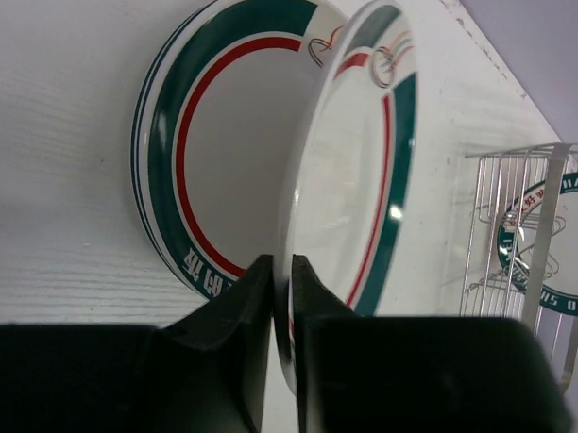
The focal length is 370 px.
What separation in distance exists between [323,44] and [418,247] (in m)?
0.266

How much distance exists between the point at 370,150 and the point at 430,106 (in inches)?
7.34

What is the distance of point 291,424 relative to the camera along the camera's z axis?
1.064 feet

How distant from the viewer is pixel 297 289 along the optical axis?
0.333 feet

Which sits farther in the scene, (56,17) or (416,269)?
(416,269)

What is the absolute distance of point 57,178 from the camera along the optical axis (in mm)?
177

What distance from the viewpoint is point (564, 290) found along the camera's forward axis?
0.505 m

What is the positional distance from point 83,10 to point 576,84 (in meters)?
0.593

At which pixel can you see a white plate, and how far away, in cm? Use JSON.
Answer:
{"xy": [360, 169], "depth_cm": 23.2}

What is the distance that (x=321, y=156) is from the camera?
204 millimetres

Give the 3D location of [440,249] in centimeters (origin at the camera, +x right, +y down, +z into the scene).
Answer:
(18.8, 4.1, 45.2)

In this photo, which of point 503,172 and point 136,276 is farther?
point 503,172

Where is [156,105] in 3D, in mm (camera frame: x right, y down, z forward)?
(-60, -50, 168)

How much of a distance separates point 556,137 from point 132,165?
2.544 ft

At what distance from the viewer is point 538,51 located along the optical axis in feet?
1.442

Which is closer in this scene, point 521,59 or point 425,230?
point 425,230

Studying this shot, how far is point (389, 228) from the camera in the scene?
0.887 feet

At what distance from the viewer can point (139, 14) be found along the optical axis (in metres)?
0.187
